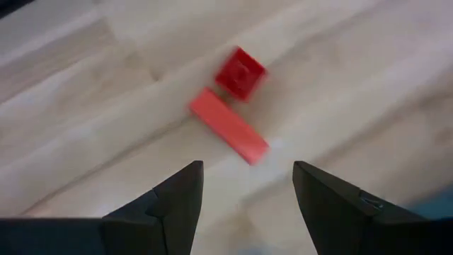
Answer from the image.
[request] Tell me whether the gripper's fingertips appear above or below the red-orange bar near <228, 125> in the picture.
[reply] below
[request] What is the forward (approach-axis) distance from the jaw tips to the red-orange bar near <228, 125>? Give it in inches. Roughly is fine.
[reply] 3 inches
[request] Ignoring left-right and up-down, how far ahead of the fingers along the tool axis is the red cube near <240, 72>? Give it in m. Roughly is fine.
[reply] 0.09 metres
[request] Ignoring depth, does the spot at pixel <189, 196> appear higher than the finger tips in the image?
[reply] no
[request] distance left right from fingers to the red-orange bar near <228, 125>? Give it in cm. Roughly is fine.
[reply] 1 centimetre left
